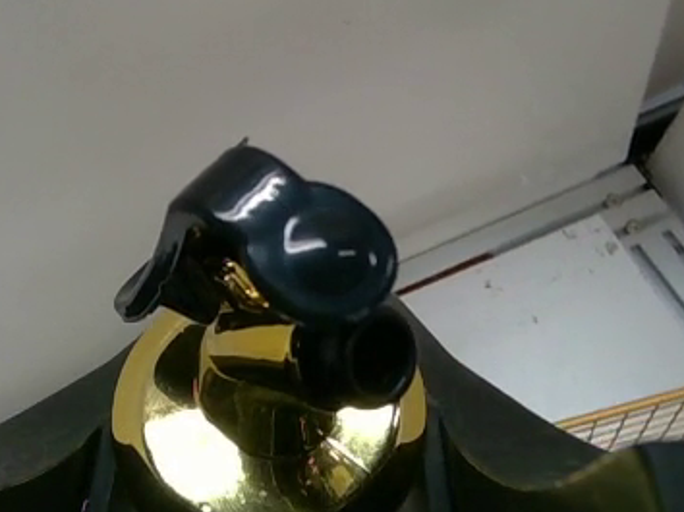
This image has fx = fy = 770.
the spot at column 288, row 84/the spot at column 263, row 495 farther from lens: The spot at column 288, row 84
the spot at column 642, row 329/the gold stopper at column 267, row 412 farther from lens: The spot at column 642, row 329
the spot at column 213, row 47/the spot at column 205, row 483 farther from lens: The spot at column 213, row 47
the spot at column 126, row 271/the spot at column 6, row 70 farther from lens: The spot at column 126, row 271
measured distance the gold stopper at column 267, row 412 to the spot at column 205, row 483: 1.1 cm
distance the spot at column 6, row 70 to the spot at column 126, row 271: 18.3 cm
